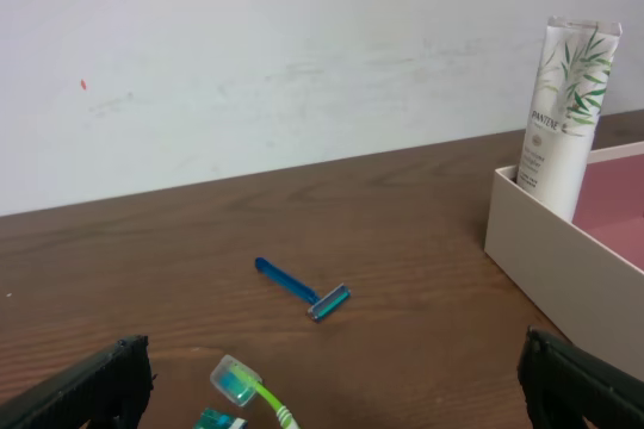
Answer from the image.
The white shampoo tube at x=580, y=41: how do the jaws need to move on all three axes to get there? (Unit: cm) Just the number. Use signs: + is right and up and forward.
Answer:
(+16.9, +6.4, +21.1)
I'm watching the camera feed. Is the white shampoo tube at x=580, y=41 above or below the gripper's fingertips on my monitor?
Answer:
above
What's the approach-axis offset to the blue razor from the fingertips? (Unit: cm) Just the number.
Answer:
19.7
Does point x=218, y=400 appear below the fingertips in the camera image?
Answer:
yes
